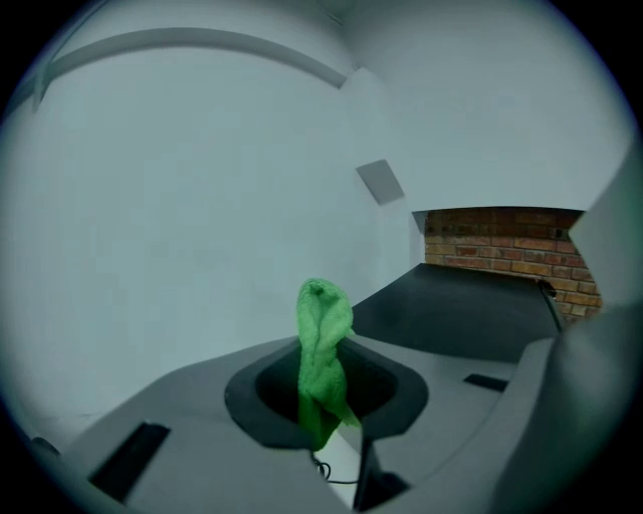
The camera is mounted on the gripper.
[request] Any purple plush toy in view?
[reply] no
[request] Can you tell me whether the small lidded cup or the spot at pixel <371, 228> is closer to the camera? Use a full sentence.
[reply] The camera can't see the small lidded cup from here.
[request] Would you say the spot at pixel <366, 380> is behind the spot at pixel <244, 219>, depth-wise, from the camera's view?
[reply] no
